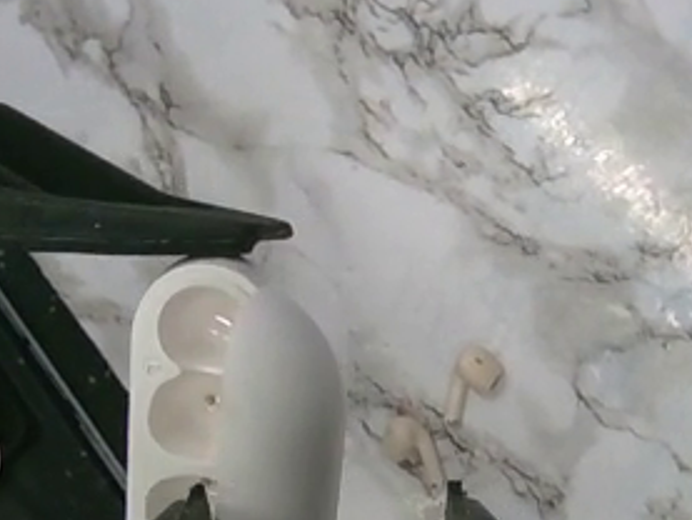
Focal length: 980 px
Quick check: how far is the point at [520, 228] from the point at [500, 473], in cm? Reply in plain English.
Straight-line distance, the point at [520, 228] to the point at [500, 473]: 9.4 cm.
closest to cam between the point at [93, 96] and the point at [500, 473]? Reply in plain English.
Of the two, the point at [93, 96] and the point at [500, 473], the one nearest the camera is the point at [500, 473].
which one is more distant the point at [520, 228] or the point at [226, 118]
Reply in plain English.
Of the point at [520, 228] and the point at [226, 118], the more distant from the viewpoint is the point at [226, 118].
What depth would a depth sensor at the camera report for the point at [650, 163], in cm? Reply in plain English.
The estimated depth of the point at [650, 163] from the camera is 36.6 cm.
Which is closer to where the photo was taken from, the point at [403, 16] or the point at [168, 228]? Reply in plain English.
In the depth comparison of the point at [403, 16] and the point at [168, 228], the closer one is the point at [168, 228].
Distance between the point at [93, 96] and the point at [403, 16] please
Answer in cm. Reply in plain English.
The point at [93, 96] and the point at [403, 16] are 15.9 cm apart.
